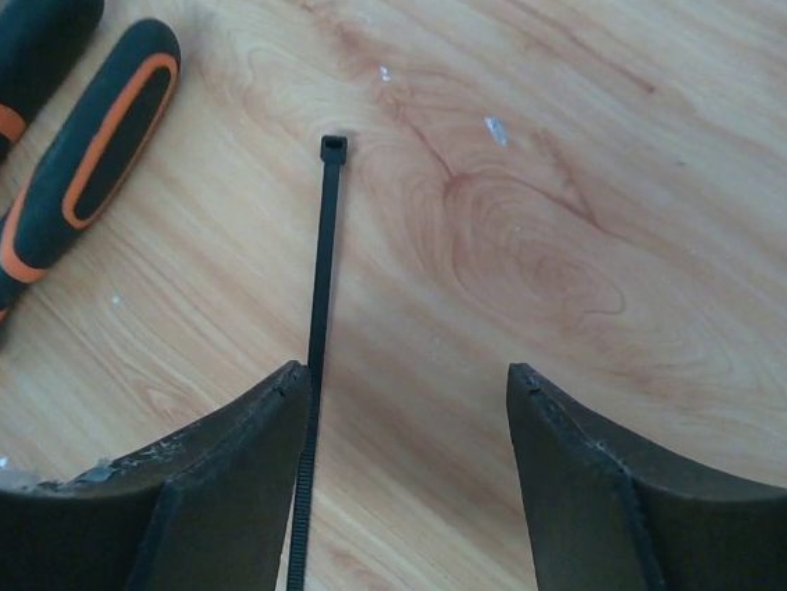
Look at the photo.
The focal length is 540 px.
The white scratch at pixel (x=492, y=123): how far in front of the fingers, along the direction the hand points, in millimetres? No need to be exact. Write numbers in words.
Sixty-eight millimetres
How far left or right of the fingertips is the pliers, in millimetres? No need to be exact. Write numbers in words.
Left: one hundred fifteen millimetres
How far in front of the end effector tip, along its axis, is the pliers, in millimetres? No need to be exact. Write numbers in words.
Eighty-six millimetres
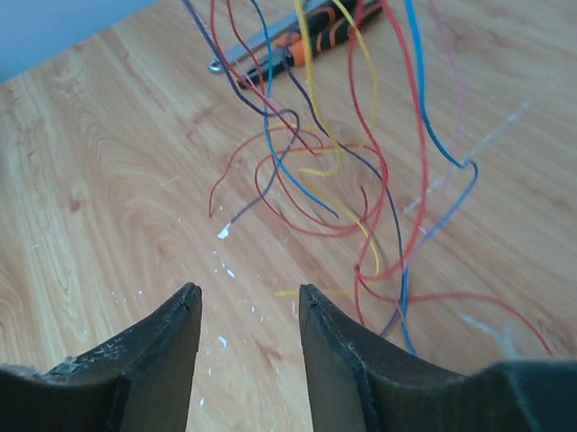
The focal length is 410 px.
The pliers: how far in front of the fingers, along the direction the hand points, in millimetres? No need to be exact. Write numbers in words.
Four hundred twenty-nine millimetres
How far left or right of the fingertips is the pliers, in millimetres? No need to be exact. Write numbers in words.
Right: ninety-eight millimetres
